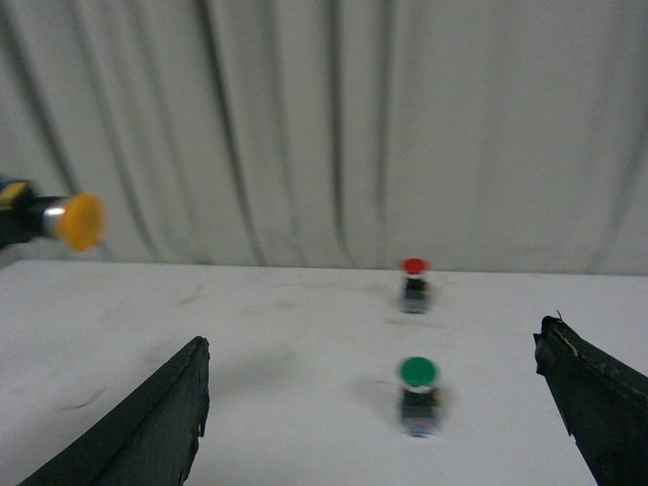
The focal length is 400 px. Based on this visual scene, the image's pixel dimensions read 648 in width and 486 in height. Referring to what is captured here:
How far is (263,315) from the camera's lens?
2.032ft

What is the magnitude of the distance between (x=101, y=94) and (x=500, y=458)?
0.721 meters

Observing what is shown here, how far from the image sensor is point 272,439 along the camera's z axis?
415 millimetres

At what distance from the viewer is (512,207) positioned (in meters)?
0.613

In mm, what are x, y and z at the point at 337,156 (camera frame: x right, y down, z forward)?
(20, -138, 608)

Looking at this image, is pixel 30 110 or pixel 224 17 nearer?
pixel 224 17

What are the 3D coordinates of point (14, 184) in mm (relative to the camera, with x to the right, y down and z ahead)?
(-215, -44, 277)

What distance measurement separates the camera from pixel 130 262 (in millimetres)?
807

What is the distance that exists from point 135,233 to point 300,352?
432mm

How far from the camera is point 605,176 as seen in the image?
0.570 m

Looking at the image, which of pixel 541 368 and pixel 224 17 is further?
pixel 224 17

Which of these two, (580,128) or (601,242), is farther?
(601,242)

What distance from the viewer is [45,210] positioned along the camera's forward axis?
0.267 m

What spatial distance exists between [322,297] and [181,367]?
22.45 inches

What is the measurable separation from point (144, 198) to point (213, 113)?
21.8cm

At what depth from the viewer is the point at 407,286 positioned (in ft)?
1.911

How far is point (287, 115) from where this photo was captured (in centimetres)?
59.1
